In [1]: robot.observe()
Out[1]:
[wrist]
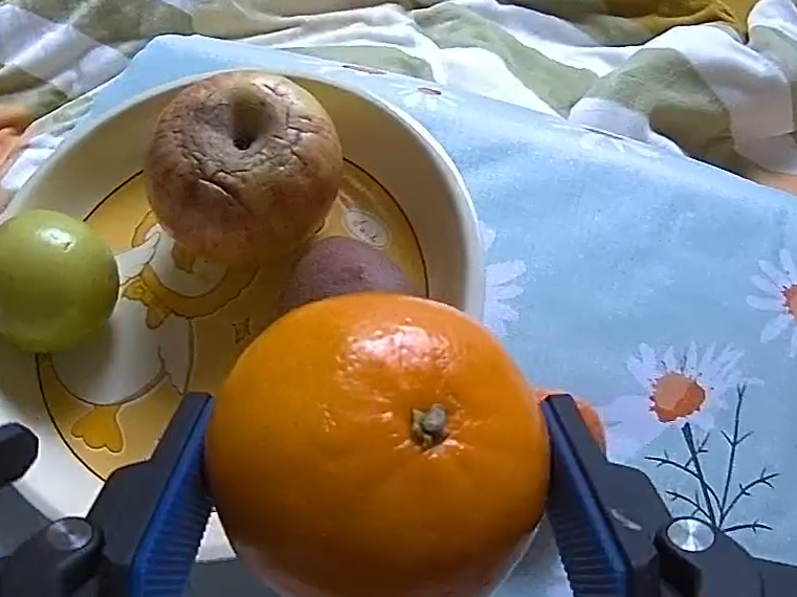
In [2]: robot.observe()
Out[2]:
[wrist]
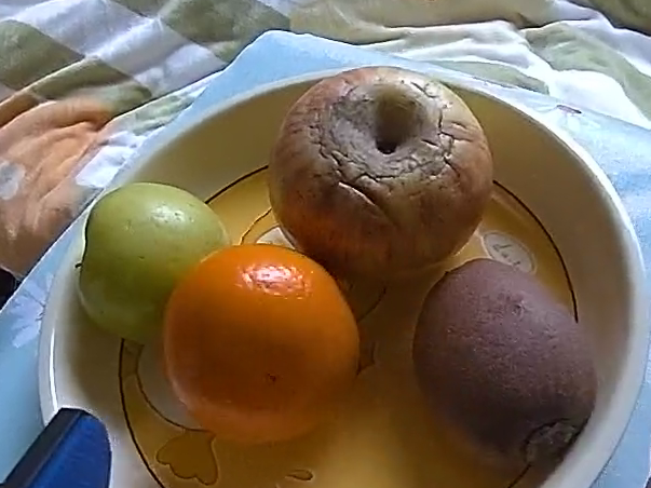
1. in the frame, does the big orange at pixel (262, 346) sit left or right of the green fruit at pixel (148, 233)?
right
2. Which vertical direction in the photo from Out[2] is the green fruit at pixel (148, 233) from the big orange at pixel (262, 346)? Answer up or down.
up
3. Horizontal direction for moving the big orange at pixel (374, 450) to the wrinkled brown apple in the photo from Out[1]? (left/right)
left
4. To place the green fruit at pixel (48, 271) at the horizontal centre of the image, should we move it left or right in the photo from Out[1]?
right
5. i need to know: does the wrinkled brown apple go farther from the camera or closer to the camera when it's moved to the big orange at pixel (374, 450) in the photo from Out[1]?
closer
